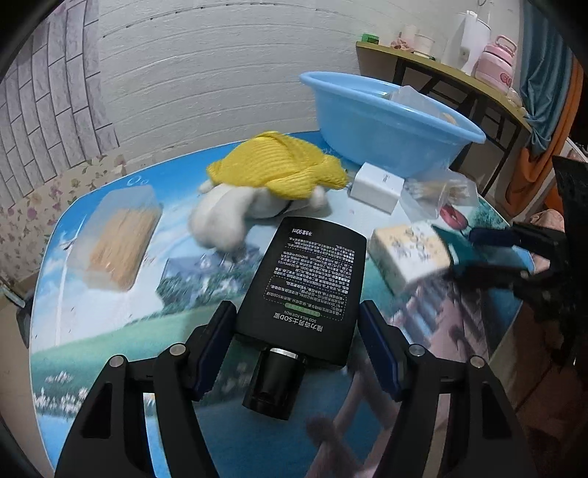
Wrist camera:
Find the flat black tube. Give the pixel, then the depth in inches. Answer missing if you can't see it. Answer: column 309, row 283, 4.7 inches
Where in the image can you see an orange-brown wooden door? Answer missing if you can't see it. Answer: missing
